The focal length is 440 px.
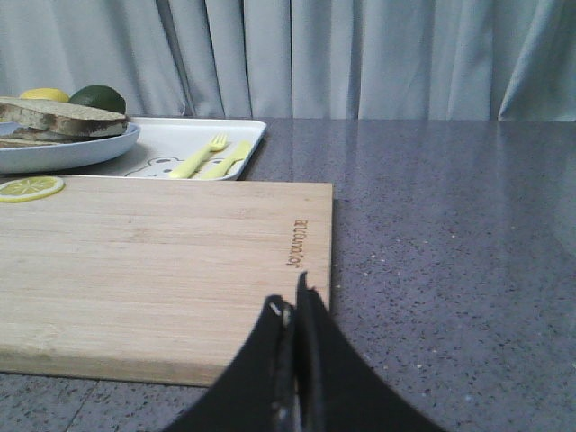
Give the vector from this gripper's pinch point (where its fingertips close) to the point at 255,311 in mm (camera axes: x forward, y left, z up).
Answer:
(127, 19, -26)

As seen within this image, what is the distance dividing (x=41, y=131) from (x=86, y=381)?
354mm

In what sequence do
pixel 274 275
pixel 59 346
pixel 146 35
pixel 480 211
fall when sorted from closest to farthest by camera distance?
pixel 59 346
pixel 274 275
pixel 480 211
pixel 146 35

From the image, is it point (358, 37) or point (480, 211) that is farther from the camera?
point (358, 37)

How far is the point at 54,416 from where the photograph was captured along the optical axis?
0.202 m

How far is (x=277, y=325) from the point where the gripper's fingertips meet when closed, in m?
0.024

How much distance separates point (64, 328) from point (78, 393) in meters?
0.036

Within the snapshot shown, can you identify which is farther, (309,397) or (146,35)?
(146,35)

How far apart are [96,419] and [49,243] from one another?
16.0 centimetres

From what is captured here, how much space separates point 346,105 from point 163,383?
0.611 meters

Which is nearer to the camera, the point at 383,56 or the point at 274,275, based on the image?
the point at 274,275

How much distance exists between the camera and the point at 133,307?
9.79 inches

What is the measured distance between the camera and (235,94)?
2.488ft

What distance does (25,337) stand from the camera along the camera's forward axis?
227 millimetres

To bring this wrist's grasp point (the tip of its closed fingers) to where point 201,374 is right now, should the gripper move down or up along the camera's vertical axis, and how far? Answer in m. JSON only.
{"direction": "down", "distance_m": 0.049}

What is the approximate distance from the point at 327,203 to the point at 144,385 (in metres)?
0.210

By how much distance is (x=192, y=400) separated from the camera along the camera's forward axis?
210mm

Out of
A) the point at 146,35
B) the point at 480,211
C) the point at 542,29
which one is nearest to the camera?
the point at 480,211

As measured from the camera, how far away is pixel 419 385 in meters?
0.216

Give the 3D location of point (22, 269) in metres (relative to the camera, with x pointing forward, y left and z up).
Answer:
(0.286, 0.168, -0.041)

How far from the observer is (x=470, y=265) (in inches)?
12.49

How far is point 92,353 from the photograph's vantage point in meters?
0.218

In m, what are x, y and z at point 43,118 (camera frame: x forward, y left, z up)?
(0.469, 0.253, 0.091)

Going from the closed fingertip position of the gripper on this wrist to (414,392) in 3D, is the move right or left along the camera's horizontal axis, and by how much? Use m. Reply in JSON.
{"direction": "right", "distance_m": 0.058}

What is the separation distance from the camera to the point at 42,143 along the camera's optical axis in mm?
475

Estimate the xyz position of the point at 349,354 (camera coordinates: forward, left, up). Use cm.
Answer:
(8.3, -1.2, -2.8)

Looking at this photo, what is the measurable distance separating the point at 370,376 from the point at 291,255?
8.80 inches
